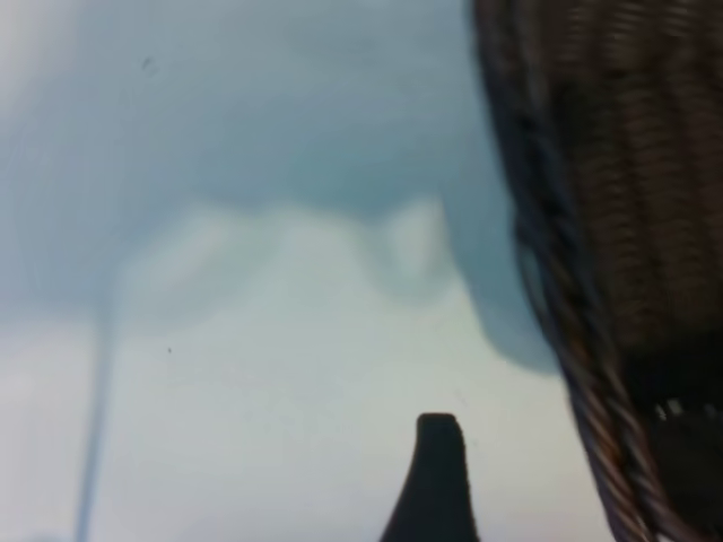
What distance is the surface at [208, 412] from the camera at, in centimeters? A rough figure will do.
~26 cm
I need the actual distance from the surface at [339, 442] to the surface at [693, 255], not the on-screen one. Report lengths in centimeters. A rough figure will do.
~18 cm
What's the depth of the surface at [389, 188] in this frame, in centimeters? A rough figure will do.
~26 cm
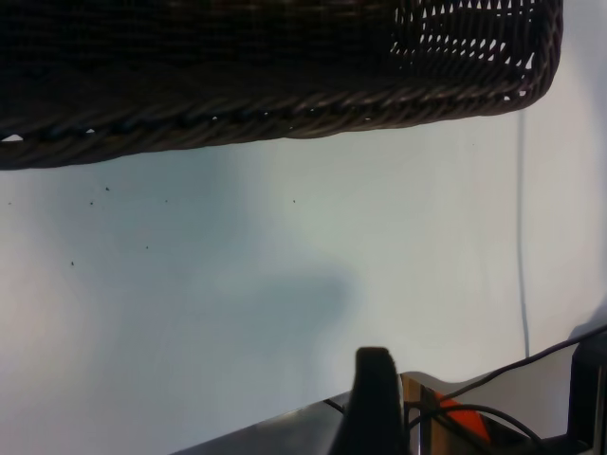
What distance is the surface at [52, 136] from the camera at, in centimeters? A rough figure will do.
~16 cm
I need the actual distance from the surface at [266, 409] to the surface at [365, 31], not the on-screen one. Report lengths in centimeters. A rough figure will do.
~26 cm
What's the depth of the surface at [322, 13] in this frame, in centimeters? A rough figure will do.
~30 cm
